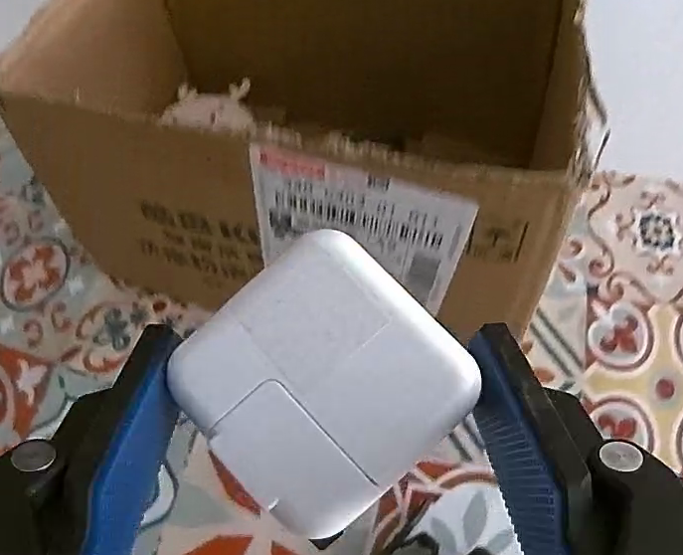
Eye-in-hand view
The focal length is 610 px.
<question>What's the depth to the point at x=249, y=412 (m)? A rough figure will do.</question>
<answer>The point at x=249, y=412 sits about 0.10 meters away.</answer>
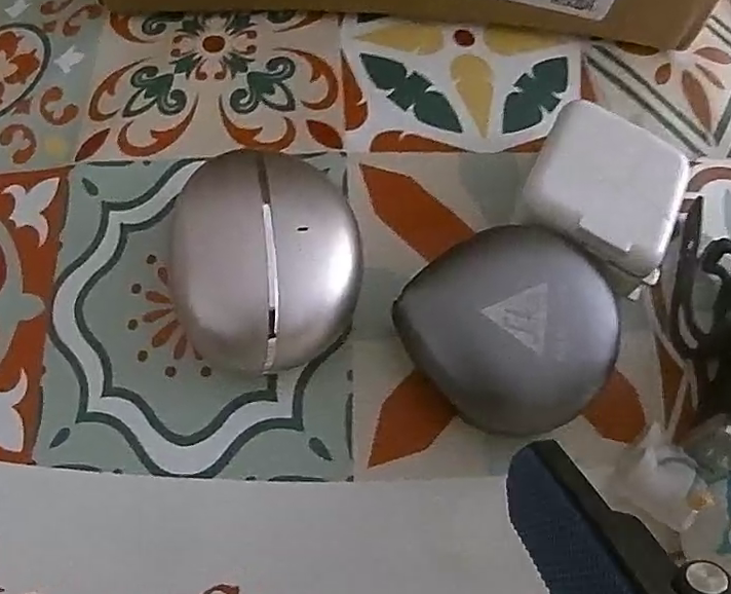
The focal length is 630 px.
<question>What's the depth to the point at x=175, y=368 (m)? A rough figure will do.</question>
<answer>The point at x=175, y=368 sits about 0.18 meters away.</answer>
